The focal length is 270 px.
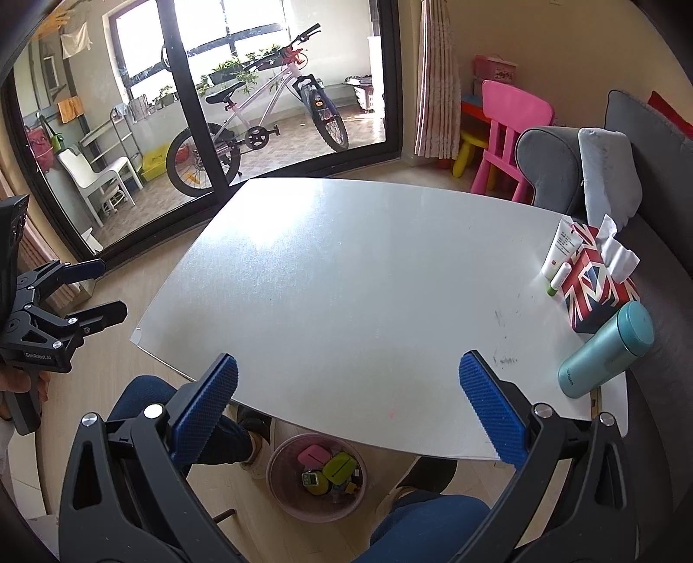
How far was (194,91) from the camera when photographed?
87.0cm

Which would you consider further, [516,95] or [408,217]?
[516,95]

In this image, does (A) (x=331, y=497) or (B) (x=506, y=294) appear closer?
(B) (x=506, y=294)

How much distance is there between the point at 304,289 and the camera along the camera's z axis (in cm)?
42.6

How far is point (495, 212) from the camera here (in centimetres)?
50.5

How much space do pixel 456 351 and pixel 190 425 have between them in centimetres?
33.6

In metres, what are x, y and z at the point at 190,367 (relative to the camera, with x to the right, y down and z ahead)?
(-0.244, 0.137, 0.350)

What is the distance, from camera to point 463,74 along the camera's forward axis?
1082mm

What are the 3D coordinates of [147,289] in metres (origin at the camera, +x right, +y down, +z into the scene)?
(-1.034, 0.046, 1.099)

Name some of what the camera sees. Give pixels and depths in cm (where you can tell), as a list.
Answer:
- white tube [561, 253]: 33.5 cm
- Union Jack tissue box [600, 286]
- teal flask [607, 351]
- small stick [559, 279]: 33.1 cm

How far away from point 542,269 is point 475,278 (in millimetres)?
147

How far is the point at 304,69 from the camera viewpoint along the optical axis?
1.25 metres

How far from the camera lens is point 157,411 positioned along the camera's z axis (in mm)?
63

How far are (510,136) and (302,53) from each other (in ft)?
4.23

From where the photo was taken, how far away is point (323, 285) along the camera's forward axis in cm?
42.8

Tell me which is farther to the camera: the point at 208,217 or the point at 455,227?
the point at 208,217

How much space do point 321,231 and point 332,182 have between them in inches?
7.24

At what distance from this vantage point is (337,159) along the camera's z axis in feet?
4.85
